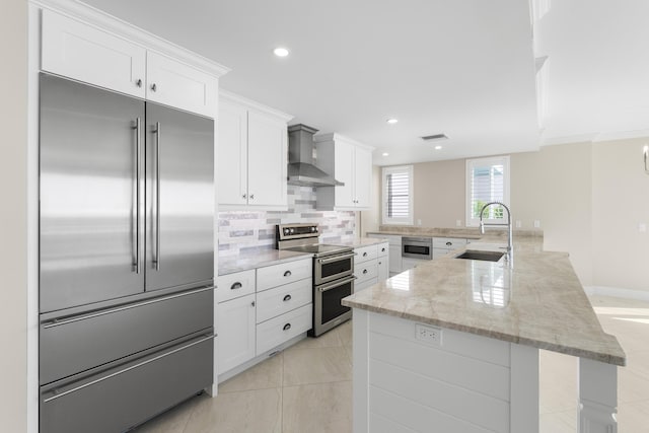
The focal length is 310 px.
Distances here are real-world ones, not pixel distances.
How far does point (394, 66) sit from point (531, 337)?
183 centimetres

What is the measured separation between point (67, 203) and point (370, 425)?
69.7 inches

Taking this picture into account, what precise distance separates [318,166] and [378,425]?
322cm

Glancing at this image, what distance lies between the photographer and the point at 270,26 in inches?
66.5

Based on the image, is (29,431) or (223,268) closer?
(29,431)

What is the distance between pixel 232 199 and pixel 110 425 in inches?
66.2

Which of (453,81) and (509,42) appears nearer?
(509,42)

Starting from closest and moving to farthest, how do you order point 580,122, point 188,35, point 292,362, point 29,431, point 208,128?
point 29,431, point 188,35, point 208,128, point 292,362, point 580,122

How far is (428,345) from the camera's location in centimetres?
125

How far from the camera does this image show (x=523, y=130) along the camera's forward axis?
374 centimetres

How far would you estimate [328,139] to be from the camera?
407 centimetres

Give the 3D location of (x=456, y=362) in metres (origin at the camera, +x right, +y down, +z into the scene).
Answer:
(0.51, 0.56, 1.19)

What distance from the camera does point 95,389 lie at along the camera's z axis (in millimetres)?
1607

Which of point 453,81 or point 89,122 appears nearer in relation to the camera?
point 89,122

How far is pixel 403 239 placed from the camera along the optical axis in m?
5.62

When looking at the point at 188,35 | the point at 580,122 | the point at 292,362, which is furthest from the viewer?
the point at 580,122

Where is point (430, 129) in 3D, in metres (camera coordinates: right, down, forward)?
(1.28, -1.05, 3.73)

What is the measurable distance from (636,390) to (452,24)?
294cm

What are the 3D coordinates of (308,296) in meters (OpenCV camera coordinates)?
(-0.16, 0.83, 3.20)

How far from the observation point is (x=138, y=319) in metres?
1.77

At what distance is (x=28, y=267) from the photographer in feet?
4.58

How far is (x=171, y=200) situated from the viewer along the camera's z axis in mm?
1923

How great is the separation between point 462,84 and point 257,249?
2.52m
